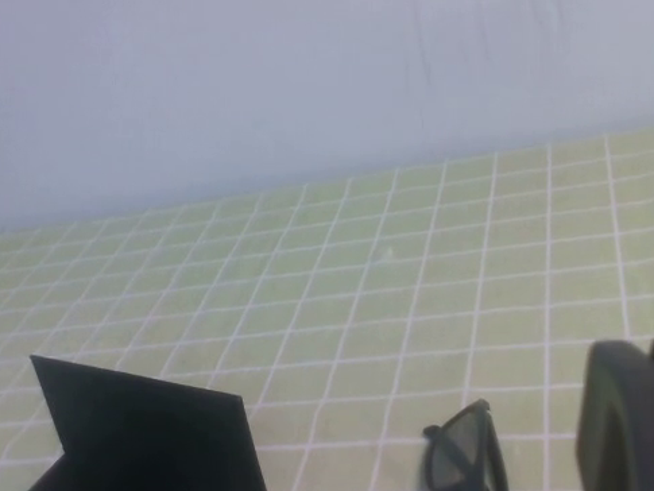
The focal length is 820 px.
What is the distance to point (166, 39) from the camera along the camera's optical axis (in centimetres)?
75.9

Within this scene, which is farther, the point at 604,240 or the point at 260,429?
the point at 604,240

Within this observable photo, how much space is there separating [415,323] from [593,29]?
0.296m

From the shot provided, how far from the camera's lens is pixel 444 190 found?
732 millimetres

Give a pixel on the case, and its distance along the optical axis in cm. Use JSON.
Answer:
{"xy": [142, 466], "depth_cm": 45.7}

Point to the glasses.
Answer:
(468, 487)

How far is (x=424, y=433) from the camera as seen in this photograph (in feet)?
1.595

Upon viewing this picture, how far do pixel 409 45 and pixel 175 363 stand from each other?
1.103ft

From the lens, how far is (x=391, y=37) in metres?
0.714

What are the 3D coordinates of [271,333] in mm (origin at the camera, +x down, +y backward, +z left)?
(68, -623, 42)

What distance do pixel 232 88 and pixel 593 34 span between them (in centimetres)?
32.4

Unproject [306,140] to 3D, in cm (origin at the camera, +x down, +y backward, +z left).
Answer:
(-10.1, -79.1, 2.0)

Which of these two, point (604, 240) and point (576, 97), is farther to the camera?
point (576, 97)

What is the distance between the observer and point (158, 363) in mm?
636

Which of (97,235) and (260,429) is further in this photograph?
(97,235)

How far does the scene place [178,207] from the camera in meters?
0.874

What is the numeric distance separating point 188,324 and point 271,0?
0.289 m

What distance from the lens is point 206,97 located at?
0.784 meters

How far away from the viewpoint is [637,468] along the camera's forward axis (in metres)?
0.082
